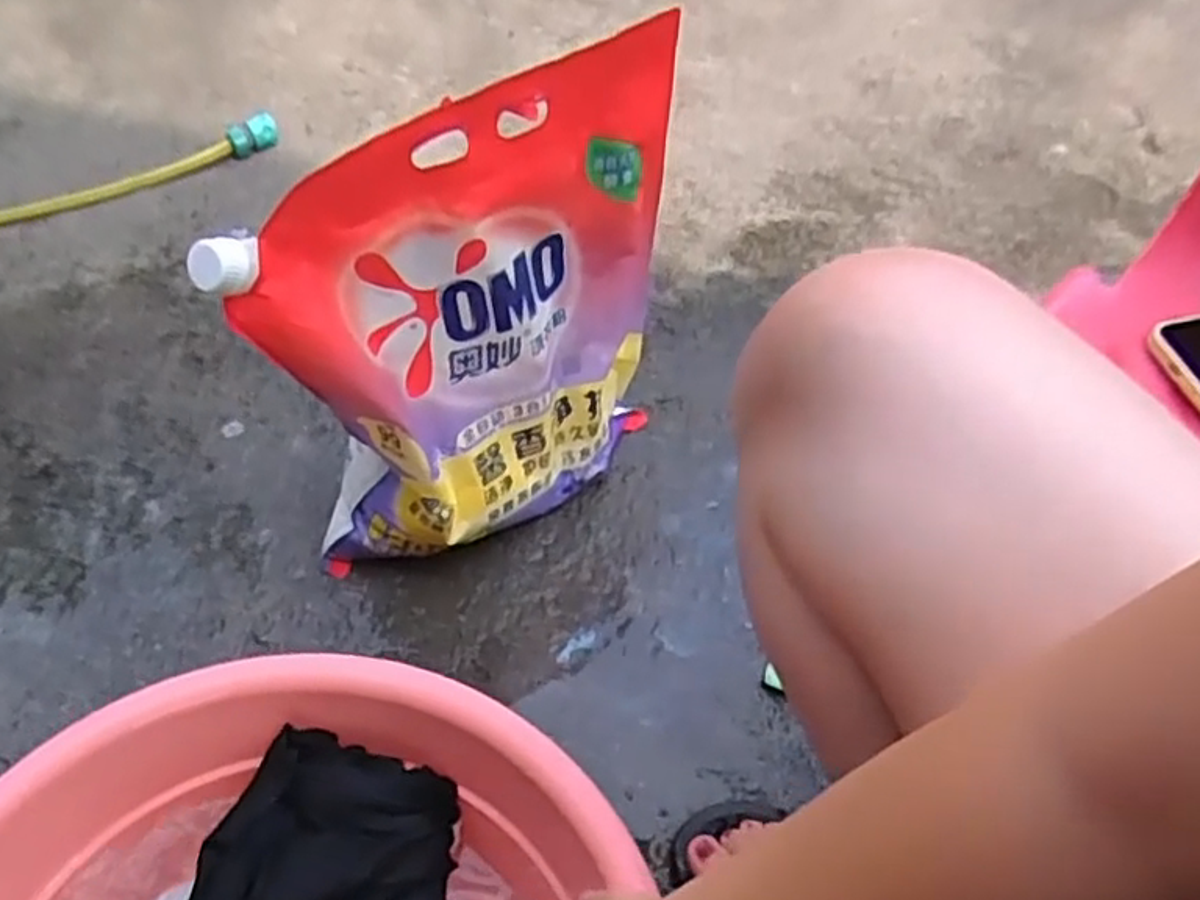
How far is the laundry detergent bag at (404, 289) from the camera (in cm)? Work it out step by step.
Edge pixels: (187, 276), (678, 41)
Physical size: about 40.0 cm
Size in pixels = sqrt((678 - 187)^2 + (276 - 41)^2) = 544 px
Focal length: about 960 px
Distance = focal length * physical size / size in pixels = 960 * 40.0 / 544 = 70.6 cm
